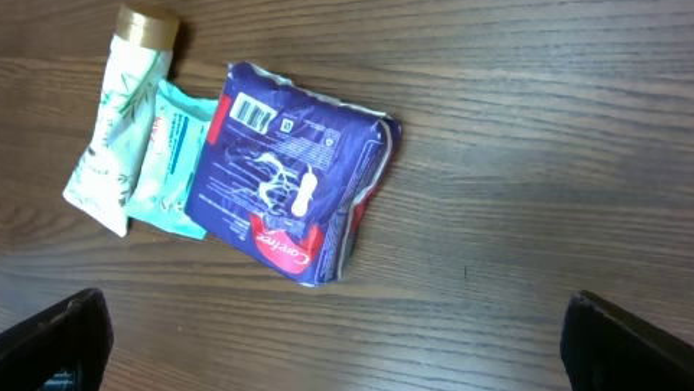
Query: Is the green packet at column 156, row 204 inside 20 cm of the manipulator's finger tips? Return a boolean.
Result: False
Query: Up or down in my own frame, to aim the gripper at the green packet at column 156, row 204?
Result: down
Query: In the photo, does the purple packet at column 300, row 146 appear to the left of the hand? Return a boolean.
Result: True
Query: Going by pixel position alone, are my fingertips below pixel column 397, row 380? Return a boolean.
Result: False
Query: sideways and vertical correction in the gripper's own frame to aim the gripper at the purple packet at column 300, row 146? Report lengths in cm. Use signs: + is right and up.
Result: [-2.3, -6.1]
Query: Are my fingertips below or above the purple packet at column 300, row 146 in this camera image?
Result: Below
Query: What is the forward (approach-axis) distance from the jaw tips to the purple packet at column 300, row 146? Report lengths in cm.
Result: 21.4
